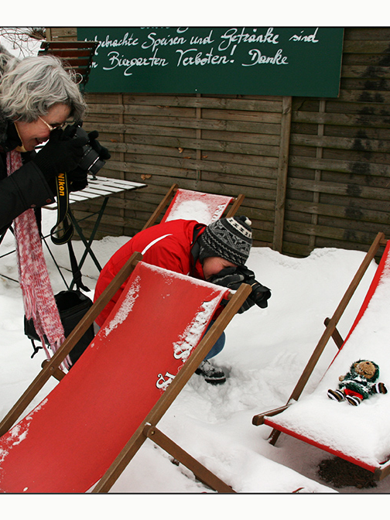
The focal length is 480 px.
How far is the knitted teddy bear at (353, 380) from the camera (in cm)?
255.7
